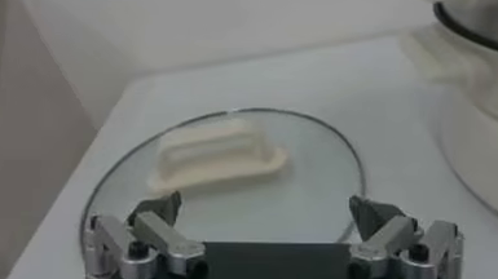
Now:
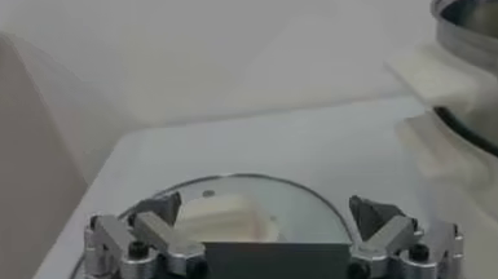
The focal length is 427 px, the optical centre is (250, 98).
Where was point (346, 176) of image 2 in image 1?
[354, 110]
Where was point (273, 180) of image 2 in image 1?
[280, 113]
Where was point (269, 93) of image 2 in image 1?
[275, 34]
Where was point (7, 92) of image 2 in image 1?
[15, 42]
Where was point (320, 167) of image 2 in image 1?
[326, 100]
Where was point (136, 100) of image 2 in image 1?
[143, 46]
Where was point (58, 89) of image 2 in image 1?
[65, 38]
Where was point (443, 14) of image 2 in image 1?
out of view
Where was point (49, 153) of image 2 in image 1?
[60, 102]
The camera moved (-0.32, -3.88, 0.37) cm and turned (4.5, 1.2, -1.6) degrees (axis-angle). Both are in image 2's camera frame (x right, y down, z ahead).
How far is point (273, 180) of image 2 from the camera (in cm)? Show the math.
In image 1: (280, 113)
Lens distortion: small
Corrected for the turn = (280, 113) rotated by (-4.5, -1.2, 1.6) degrees = (270, 147)
Shift in y = 147 - 180 = -33 px
Pixels from centre = 147 - 98 = 49 px
Depth = (focal length * move down - pixels from centre * move ahead) / shift = (427 * (-3.88) - 49 * 0.37) / (-33) = (-1656.76 - 18.13) / (-33) = -1674.89 / (-33) = 50.8 cm
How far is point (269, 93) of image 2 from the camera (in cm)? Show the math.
In image 1: (275, 34)
Lens distortion: small
Corrected for the turn = (275, 34) rotated by (-4.5, -1.2, 1.6) degrees = (267, 69)
Shift in y = 69 - 93 = -24 px
Pixels from centre = 69 - 98 = -29 px
Depth = (focal length * move down - pixels from centre * move ahead) / shift = (427 * (-3.88) - (-29) * 0.37) / (-24) = (-1656.76 - (-10.73)) / (-24) = -1646.03 / (-24) = 68.6 cm
